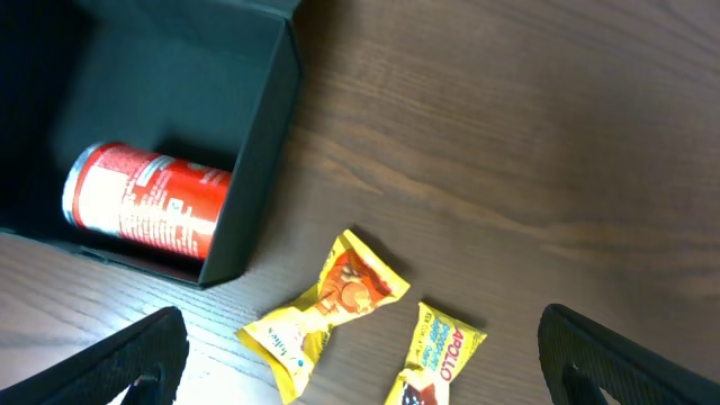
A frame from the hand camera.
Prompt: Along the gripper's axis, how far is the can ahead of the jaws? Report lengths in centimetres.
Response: About 13.7 centimeters.

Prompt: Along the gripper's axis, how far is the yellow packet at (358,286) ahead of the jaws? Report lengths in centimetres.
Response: About 14.2 centimeters.

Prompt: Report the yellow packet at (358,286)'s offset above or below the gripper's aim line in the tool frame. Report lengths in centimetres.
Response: 9.4 centimeters down.

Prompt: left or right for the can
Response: Left.

